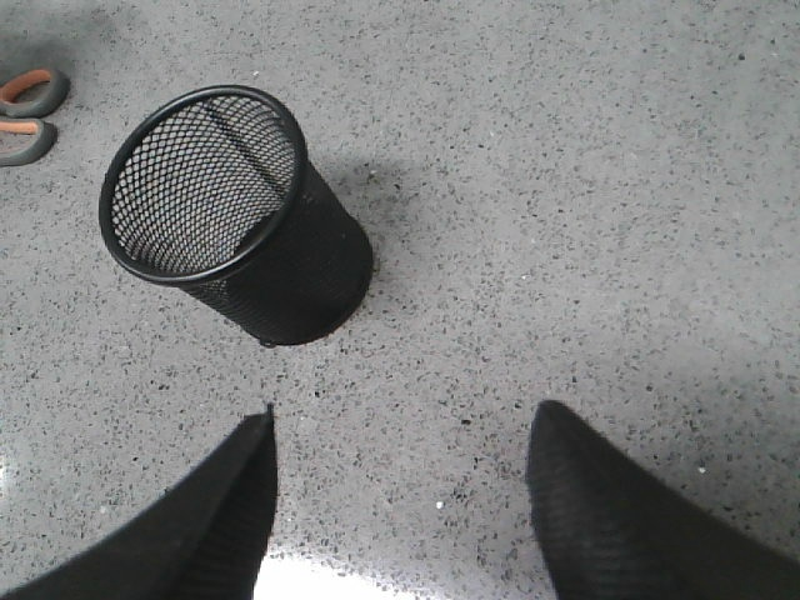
Hey, is the scissors within 0.2 m of your fingertips right now?
Answer:
No.
Compute the x-y correction (tool frame, no approach) needed to point the gripper at the scissor handle at (45,103). I need it in meters. Reply in plain English.
Answer:
Move the gripper 0.239 m left and 0.041 m up.
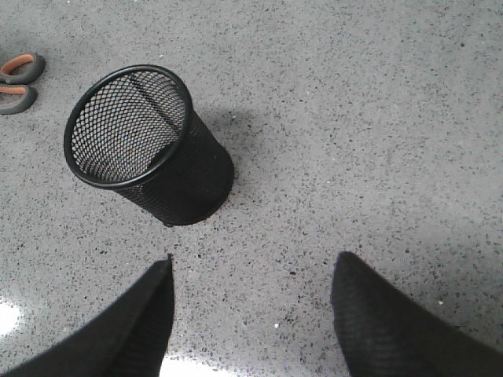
Hey, is the scissor handle at (35,70) within 0.2 m of your fingertips right now?
Answer:
No.
Compute the x-y correction (tool frame, no approach) needed to point the gripper at the scissors. I need it in meters. Reply in plain English.
Answer:
Move the gripper 0.250 m left and 0.019 m up.
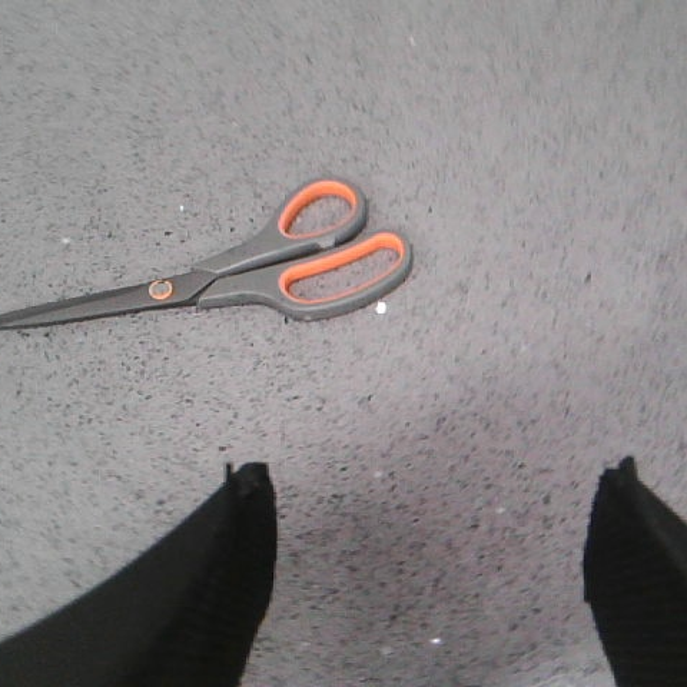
Hey, is the scissor handle at (269,285) within 0.4 m of your fingertips right now?
Answer:
Yes.
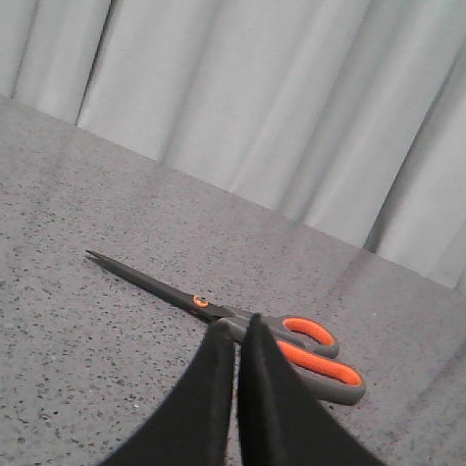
Hey, is the scissor handle at (298,330) within 0.6 m of your fingertips right now?
Answer:
Yes.
